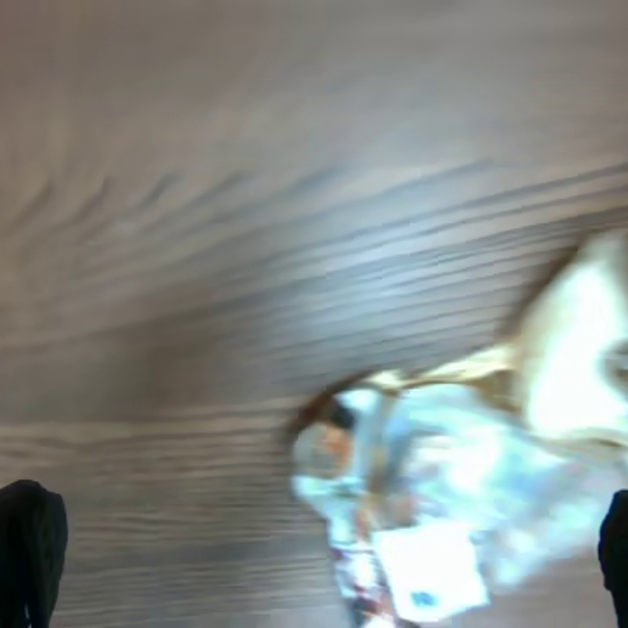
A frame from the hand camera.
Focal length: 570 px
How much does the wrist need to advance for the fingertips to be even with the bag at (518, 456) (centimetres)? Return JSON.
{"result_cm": 14.4}
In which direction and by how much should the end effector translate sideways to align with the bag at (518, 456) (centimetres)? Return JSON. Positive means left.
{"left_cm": -9.2}
